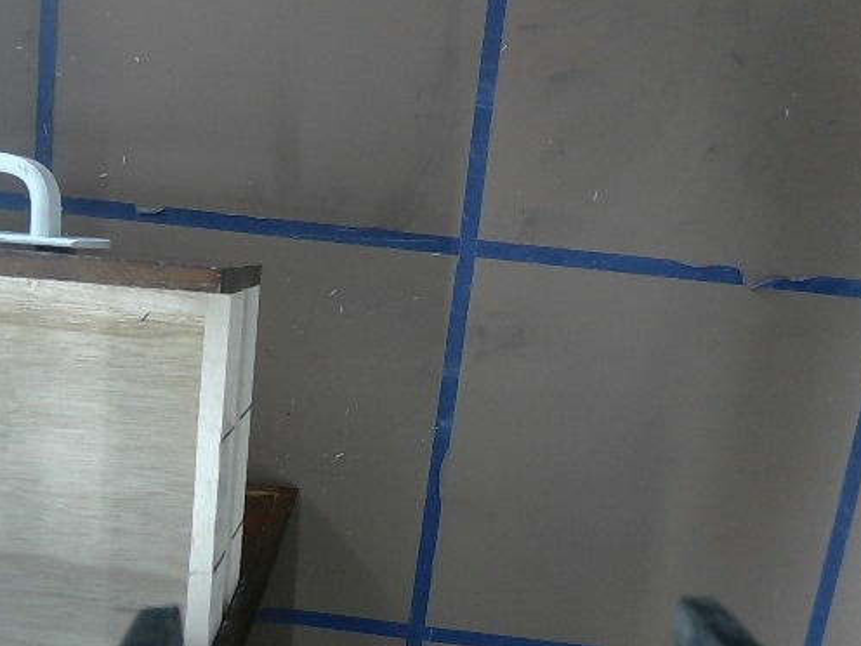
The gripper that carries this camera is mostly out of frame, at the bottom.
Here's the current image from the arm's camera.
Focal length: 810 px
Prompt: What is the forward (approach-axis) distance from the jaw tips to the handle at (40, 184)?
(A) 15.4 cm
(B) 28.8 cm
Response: A

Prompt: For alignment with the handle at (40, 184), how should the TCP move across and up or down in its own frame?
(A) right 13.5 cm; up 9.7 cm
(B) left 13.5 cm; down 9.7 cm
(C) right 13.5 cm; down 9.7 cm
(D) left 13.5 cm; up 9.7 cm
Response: D

